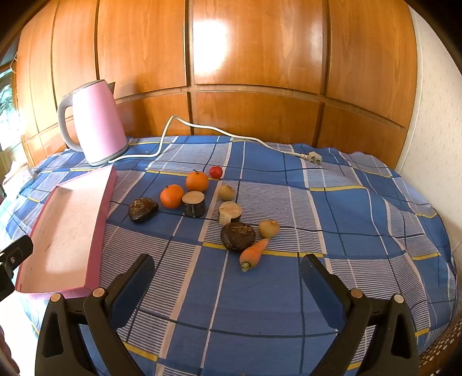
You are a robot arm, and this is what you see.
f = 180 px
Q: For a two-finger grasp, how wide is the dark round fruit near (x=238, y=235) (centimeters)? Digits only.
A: 4.2
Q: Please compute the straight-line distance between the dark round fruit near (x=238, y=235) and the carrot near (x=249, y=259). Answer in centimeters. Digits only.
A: 3.3
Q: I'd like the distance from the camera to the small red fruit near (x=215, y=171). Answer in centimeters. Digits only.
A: 33.0
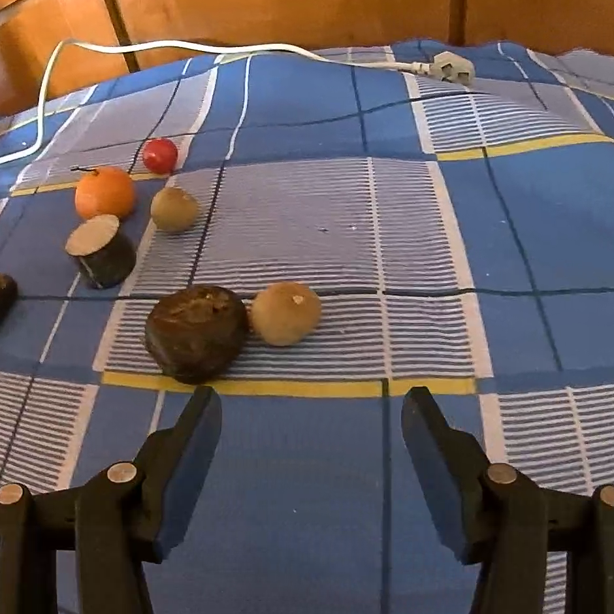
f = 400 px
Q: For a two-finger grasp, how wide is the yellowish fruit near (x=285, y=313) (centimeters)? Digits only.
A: 2.7
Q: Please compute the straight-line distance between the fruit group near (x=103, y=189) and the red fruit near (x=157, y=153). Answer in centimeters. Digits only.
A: 5.0
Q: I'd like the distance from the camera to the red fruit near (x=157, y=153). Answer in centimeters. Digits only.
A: 24.4
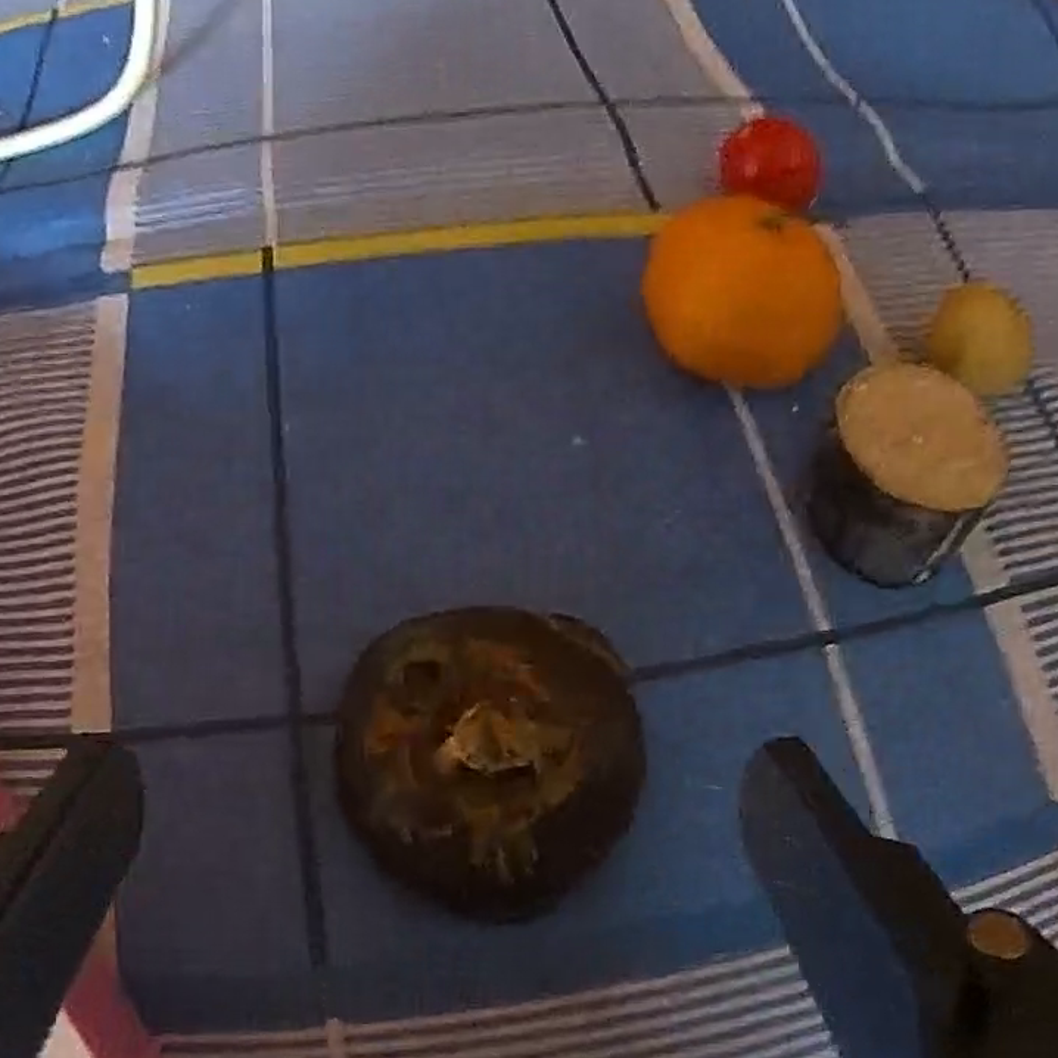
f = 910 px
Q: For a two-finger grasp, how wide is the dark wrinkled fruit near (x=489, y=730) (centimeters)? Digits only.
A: 4.4
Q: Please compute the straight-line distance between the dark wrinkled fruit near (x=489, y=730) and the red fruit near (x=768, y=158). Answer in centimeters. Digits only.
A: 14.9
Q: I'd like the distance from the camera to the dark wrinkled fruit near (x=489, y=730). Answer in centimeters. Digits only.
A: 11.9
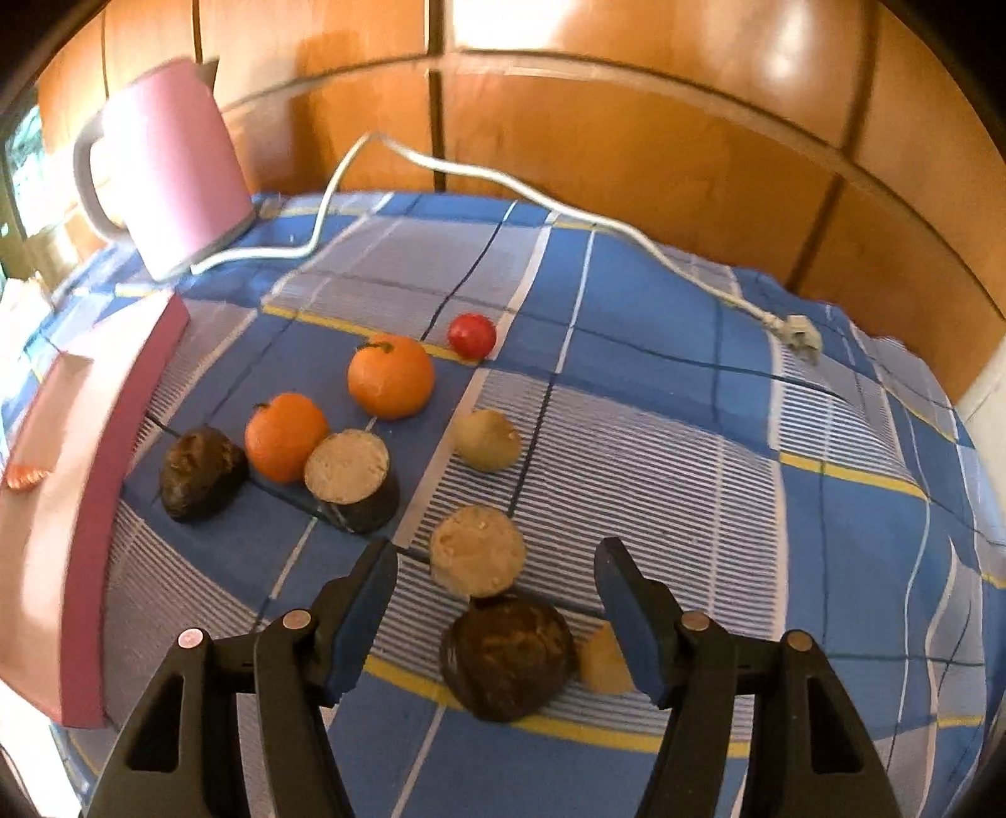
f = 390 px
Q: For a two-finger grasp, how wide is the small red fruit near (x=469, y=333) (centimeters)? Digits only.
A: 2.4
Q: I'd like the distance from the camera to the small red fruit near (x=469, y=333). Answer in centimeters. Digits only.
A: 18.9
